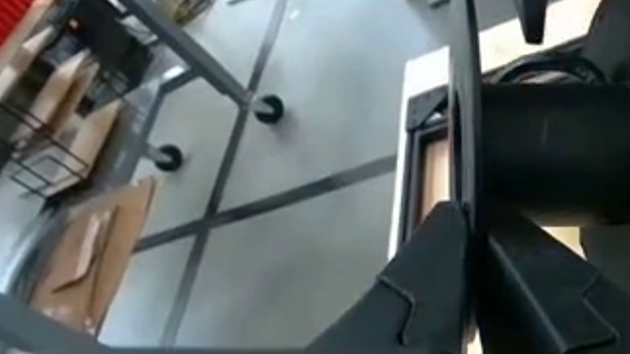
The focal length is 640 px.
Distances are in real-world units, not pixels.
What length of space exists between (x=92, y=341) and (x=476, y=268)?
171.8 centimetres

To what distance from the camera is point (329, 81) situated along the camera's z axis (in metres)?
2.560

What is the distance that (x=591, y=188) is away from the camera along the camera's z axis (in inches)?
4.56

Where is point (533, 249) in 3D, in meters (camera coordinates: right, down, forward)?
(0.028, 0.009, 0.080)

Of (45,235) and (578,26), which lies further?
(45,235)

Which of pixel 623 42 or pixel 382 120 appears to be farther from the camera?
pixel 382 120

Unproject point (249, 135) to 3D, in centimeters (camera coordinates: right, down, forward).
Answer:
(-26.0, -17.4, 269.0)

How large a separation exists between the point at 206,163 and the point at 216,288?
703mm

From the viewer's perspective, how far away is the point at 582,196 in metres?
0.117

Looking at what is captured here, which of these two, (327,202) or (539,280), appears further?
(327,202)

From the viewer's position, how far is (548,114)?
11.7 centimetres

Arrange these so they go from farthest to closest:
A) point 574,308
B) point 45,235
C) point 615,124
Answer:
1. point 45,235
2. point 615,124
3. point 574,308

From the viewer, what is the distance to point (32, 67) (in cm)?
253.5

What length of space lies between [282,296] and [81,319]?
1.847 ft

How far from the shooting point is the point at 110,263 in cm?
183.4

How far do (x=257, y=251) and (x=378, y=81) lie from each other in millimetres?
750

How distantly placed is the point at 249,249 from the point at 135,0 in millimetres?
916

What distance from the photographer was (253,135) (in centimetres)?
266.9

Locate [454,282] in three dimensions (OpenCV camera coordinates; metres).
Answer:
(0.016, 0.012, 0.072)

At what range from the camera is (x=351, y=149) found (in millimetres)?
2214

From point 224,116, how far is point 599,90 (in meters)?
2.854

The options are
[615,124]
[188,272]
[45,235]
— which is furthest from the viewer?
[188,272]

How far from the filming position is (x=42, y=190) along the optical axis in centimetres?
233.8
